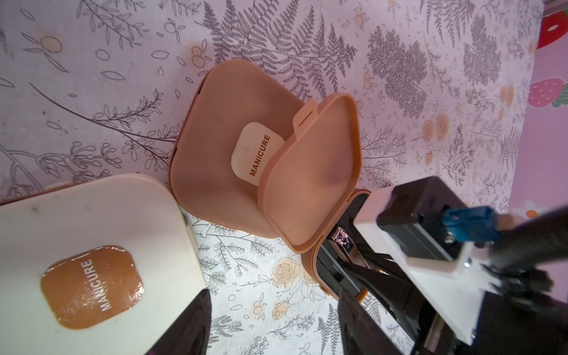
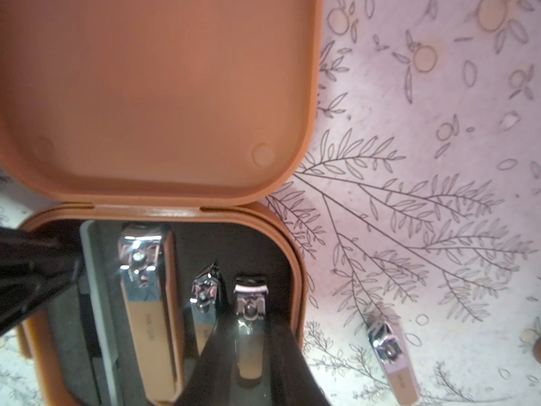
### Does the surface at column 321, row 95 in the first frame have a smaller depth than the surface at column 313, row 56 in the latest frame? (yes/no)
no

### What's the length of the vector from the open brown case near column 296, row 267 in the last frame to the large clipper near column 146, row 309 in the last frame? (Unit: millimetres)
58 millimetres

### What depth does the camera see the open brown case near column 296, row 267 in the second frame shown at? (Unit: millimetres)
87 millimetres

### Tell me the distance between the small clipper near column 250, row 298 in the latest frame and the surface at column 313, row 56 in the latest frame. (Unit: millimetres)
84 millimetres

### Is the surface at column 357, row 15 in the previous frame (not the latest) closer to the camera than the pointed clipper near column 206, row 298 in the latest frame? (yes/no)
no

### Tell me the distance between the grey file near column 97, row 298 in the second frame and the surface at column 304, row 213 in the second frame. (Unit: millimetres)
91 millimetres

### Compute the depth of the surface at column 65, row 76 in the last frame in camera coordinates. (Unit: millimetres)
71 millimetres

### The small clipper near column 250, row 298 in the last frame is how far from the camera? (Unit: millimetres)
89 millimetres

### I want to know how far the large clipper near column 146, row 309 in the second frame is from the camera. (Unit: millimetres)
83 millimetres

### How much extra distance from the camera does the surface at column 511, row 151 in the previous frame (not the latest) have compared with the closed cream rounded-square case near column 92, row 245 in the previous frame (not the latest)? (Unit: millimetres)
343 millimetres

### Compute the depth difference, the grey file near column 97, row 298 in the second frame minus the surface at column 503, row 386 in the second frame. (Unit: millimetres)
-50 millimetres

